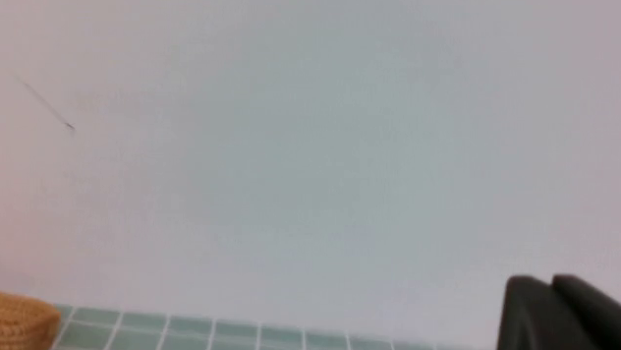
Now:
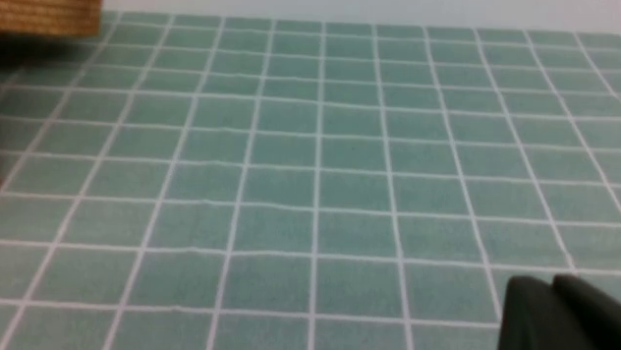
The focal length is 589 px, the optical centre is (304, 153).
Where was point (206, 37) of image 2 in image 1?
[150, 343]
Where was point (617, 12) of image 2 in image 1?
hidden
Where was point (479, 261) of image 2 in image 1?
out of view
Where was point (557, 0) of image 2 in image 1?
[464, 326]
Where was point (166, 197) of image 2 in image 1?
out of view
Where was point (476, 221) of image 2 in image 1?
out of view
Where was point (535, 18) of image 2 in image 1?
[445, 338]
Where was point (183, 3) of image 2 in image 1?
[135, 298]
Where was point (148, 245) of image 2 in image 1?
out of view
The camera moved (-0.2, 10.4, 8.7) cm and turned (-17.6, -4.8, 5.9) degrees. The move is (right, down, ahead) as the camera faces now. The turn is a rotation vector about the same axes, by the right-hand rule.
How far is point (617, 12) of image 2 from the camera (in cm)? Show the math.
Match in image 1: hidden, so can't triangulate
Depth by eye ≈ 54.3 cm
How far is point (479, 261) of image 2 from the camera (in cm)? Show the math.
Match in image 1: out of view, so can't triangulate
Depth by eye ≈ 31.6 cm
